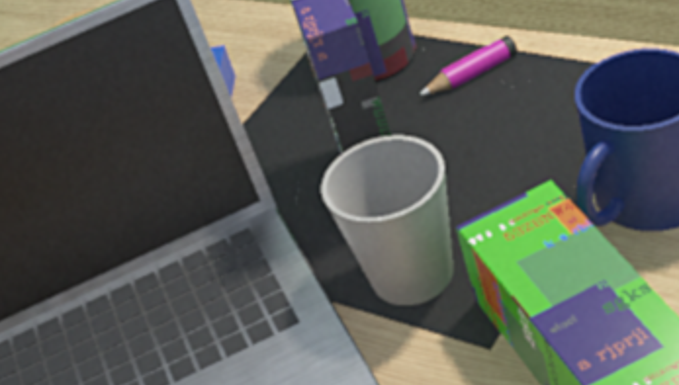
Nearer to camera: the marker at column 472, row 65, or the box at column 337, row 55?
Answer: The box
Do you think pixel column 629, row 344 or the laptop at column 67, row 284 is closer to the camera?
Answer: Pixel column 629, row 344
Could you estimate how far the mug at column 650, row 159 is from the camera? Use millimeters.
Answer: 863 millimetres
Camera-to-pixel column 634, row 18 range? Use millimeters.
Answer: 2252 millimetres
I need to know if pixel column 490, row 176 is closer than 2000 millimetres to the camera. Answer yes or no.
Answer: Yes
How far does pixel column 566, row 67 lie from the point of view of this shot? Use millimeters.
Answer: 1057 millimetres
